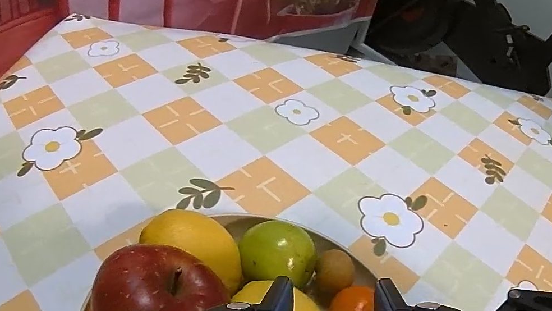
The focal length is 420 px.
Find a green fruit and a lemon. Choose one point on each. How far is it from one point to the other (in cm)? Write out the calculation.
Green fruit: at (275, 248), depth ≈ 24.3 cm
Lemon: at (187, 231), depth ≈ 22.1 cm
Difference across the image ≈ 4.8 cm
Depth difference = 24.3 − 22.1 = 2.2 cm
Straight-line distance = √(difference across the image² + depth difference²) = √(4.8² + 2.2²) = 5.3 cm
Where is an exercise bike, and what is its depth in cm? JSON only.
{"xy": [424, 10], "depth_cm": 134.9}
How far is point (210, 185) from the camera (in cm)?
32.2
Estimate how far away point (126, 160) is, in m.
0.32
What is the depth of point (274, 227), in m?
0.25
